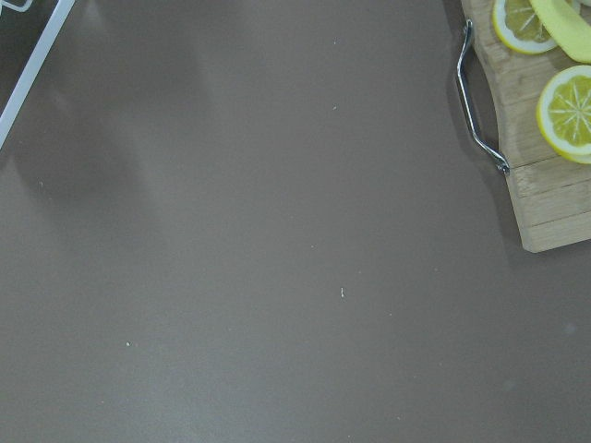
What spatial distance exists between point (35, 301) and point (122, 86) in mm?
197

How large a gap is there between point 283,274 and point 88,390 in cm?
20.0

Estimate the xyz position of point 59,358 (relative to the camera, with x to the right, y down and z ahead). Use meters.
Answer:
(-0.204, 0.116, 0.370)

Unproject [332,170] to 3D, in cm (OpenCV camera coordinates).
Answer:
(2.9, -4.2, 33.5)

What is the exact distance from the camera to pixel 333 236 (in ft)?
1.116

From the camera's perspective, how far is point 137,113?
344 millimetres

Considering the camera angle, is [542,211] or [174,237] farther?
[174,237]

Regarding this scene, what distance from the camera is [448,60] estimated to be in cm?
32.0

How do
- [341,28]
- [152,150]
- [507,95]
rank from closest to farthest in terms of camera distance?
[507,95]
[341,28]
[152,150]

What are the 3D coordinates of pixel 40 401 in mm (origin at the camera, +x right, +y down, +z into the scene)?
(-225, 157, 376)

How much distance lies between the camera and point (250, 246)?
347 millimetres

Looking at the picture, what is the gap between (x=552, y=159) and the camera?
30.4 centimetres

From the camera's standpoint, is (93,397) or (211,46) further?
(93,397)

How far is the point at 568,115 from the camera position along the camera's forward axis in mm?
286

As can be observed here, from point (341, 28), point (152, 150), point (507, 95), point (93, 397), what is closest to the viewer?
point (507, 95)

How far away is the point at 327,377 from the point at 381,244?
119mm

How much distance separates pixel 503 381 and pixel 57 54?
1.451 ft

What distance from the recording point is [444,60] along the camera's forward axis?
1.052 ft

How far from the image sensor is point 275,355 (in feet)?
1.160

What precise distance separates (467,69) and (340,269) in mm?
178

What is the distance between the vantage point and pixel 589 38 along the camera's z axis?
285 millimetres

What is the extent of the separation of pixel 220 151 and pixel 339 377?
20.7 centimetres

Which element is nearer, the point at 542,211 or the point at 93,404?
the point at 542,211
